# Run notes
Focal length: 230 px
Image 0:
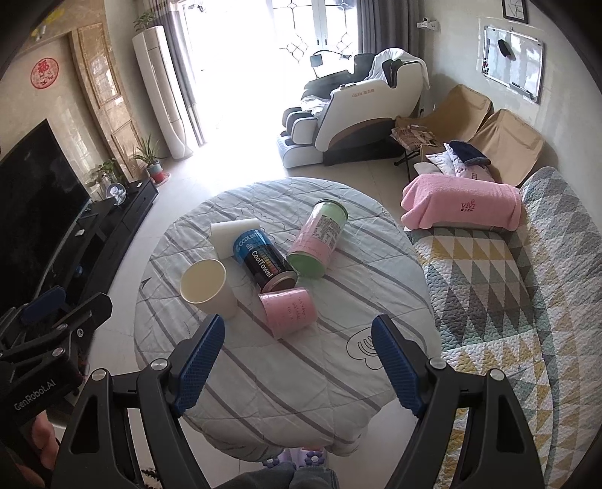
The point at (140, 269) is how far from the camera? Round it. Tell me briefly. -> Around 137 cm.
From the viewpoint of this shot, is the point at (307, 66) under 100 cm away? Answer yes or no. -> no
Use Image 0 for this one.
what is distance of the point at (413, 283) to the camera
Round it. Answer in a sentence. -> It's about 36 cm away.
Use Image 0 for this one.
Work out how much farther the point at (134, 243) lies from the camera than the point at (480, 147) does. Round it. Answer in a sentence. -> That's about 52 cm.
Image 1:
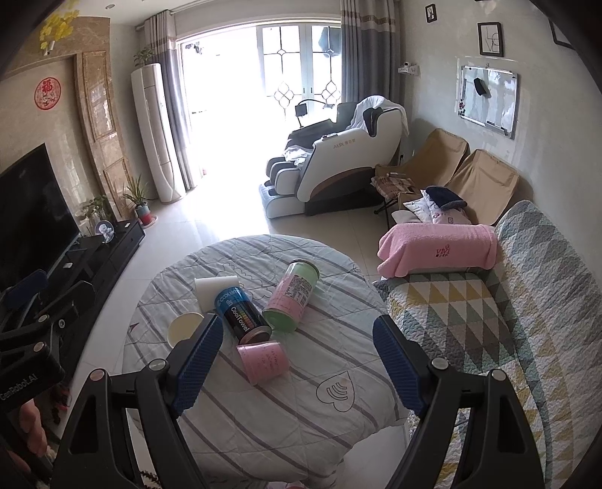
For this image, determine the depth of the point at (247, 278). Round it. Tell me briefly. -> 52 cm, roughly.
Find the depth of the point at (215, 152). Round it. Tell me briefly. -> 297 cm or so.
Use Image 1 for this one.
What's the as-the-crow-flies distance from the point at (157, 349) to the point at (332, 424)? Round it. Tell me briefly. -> About 35 cm apart.
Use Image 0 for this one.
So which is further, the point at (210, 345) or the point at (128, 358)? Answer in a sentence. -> That would be the point at (128, 358).
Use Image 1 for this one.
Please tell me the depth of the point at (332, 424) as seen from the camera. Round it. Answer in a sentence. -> It's about 28 cm away.
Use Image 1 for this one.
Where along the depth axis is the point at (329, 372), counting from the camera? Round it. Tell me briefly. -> Roughly 35 cm from the viewpoint.
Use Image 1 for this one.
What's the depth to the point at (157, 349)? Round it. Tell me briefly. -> Roughly 37 cm from the viewpoint.
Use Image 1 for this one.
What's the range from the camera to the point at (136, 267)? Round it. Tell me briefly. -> 161 cm, roughly.
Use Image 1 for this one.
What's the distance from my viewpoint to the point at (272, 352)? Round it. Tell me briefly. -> 33 cm.
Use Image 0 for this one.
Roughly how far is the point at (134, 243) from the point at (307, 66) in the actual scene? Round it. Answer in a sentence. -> They're about 258 cm apart.
